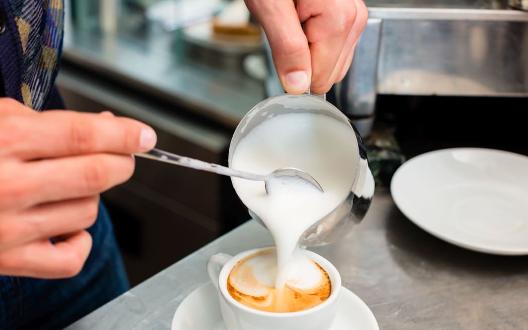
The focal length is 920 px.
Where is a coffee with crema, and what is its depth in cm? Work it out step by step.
Position in the image: (265, 291)
Opposite edges: (228, 280), (330, 287)
Span in the image = sqrt((330 - 228)**2 + (287 - 280)**2) = 102 px
Actual span ~ 7.6 cm
Depth = focal length * actual span / span in the image = 920 * 7.6 / 102 = 68.5 cm
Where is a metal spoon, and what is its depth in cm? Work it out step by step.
Position in the image: (228, 171)
Opposite edges: (136, 153), (318, 182)
Span in the image = sqrt((318 - 136)**2 + (182 - 153)**2) = 184 px
Actual span ~ 12.2 cm
Depth = focal length * actual span / span in the image = 920 * 12.2 / 184 = 61.0 cm
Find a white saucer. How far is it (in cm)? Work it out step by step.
Position in the image: (211, 314)
Opposite edges: (176, 311), (372, 314)
Span in the image = sqrt((372 - 176)**2 + (314 - 311)**2) = 196 px
Actual span ~ 15.0 cm
Depth = focal length * actual span / span in the image = 920 * 15.0 / 196 = 70.4 cm
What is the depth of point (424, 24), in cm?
91.1
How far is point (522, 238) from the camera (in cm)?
81.7
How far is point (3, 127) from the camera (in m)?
0.535
